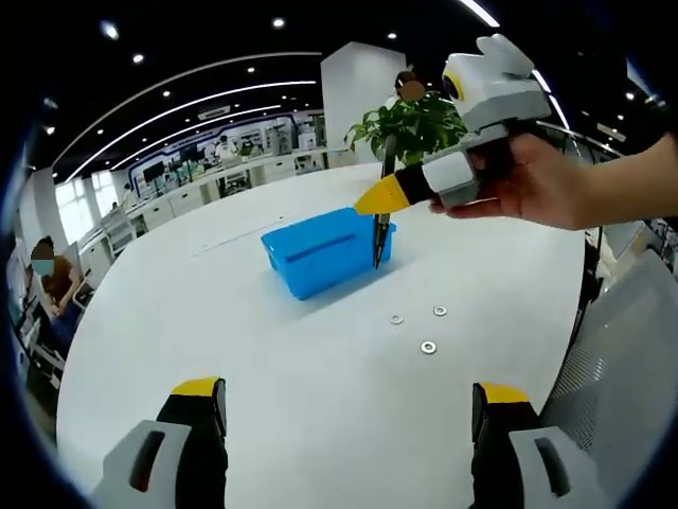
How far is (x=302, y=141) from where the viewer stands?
9.267 ft

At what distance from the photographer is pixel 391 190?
0.150 m

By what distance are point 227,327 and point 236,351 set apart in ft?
0.148

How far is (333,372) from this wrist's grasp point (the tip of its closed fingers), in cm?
8.4

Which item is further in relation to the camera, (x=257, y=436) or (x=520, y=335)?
(x=520, y=335)

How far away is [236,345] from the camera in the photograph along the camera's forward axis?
21.8 centimetres

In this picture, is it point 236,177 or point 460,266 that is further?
point 236,177

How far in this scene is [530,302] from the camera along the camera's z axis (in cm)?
23.0

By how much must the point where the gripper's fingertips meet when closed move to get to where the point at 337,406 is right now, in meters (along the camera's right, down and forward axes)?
(-0.015, 0.052, 0.047)

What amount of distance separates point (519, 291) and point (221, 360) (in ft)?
1.273

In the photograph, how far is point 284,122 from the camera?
4039 mm

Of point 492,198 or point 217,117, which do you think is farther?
point 217,117

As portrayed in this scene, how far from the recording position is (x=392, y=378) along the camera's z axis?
0.594 ft

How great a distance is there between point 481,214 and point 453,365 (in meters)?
0.140

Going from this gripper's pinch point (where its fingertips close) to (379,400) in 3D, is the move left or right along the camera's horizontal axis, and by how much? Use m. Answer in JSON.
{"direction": "right", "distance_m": 0.020}

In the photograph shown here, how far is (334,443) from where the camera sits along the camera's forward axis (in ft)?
0.443

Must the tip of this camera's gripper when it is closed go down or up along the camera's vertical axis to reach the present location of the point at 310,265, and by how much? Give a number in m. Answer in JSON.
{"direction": "up", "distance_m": 0.067}

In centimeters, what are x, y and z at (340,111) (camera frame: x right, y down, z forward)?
(-15.6, -228.7, 257.0)

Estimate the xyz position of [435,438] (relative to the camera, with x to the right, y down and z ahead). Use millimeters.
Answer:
(65, 128, 130)

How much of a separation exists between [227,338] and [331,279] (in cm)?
15.0

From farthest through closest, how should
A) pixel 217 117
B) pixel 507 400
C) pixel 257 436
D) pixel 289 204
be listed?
pixel 217 117 → pixel 289 204 → pixel 257 436 → pixel 507 400

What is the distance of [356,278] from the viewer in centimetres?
30.2

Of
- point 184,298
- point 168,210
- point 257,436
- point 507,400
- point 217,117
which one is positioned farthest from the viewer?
point 217,117

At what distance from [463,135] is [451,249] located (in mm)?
471

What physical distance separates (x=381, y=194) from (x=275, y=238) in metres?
0.217

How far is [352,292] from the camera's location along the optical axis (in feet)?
0.922

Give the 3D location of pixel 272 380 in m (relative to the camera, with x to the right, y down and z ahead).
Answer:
(-0.074, 0.100, 0.185)
